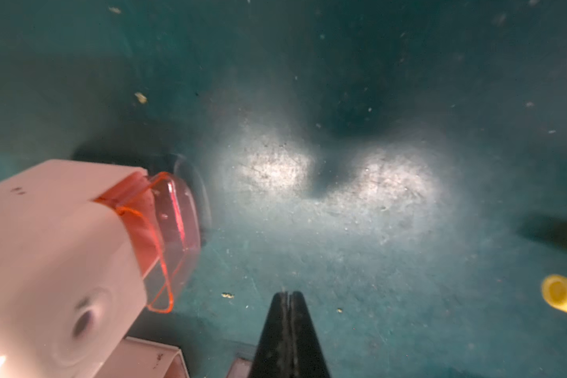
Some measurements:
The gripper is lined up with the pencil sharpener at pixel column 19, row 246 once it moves 8.1 centimetres left and 2.9 centimetres up.
